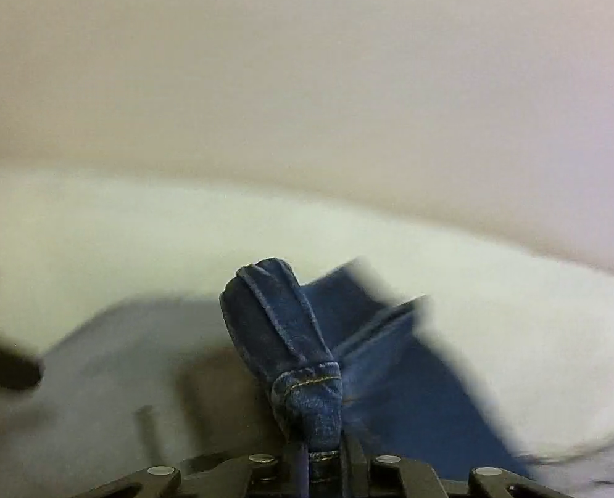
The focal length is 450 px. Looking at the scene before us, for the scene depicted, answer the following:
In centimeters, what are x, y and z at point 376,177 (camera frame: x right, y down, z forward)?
(7.2, -7.6, 47.4)

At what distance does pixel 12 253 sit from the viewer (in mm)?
298

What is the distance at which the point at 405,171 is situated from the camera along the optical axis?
47.8 cm

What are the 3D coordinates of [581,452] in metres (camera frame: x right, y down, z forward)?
(0.326, 0.224, 0.428)

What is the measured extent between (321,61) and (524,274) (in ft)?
0.94

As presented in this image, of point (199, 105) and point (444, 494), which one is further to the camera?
point (199, 105)

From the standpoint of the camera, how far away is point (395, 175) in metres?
0.48

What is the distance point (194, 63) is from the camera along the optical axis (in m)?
0.39

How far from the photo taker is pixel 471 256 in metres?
0.42

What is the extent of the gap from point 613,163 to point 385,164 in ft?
1.15

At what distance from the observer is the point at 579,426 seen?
0.42 meters

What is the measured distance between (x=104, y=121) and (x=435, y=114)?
330 millimetres

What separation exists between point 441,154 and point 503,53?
141 mm

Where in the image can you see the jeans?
[296, 351]

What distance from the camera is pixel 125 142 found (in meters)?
0.40

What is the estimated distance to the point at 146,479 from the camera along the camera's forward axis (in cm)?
7.7

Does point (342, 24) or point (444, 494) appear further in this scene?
point (342, 24)
